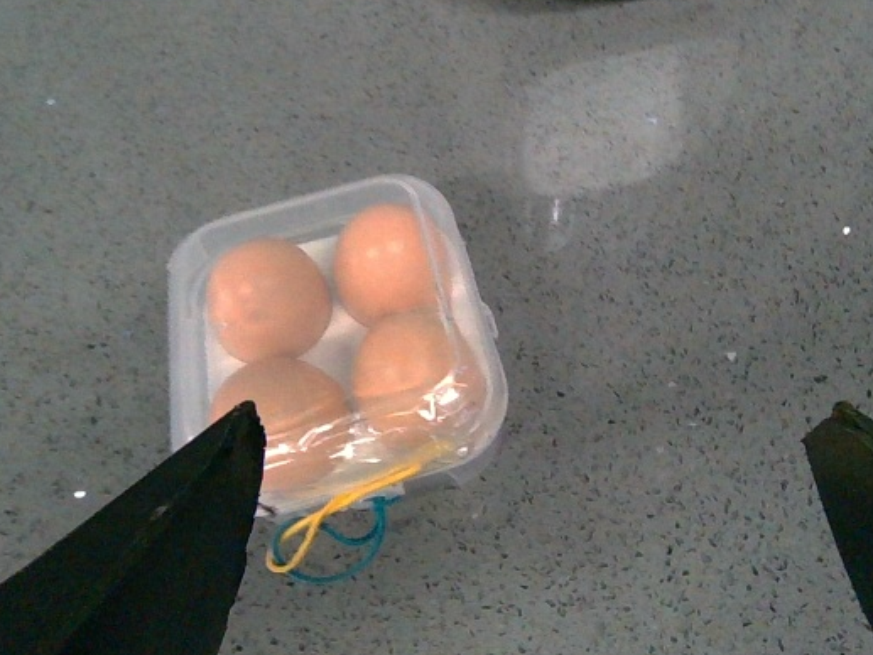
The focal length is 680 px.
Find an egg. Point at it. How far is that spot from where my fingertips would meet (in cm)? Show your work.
Where the fingertips would meet: at (532, 427), depth ≈ 10.2 cm
Egg: at (269, 301), depth ≈ 21.6 cm
Forward = object depth - fingertip depth = 21.6 - 10.2 = 11.4 cm
Right of the fingertips ≈ -7.4 cm
Down from the fingertips ≈ -1.6 cm
Straight-line distance = sqrt(forward^2 + right^2 + down^2) = sqrt(11.4^2 + (-7.4)^2 + (-1.6)^2) = 13.7 cm
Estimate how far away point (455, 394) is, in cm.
19.5
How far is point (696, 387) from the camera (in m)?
0.255
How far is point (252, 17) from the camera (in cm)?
38.2
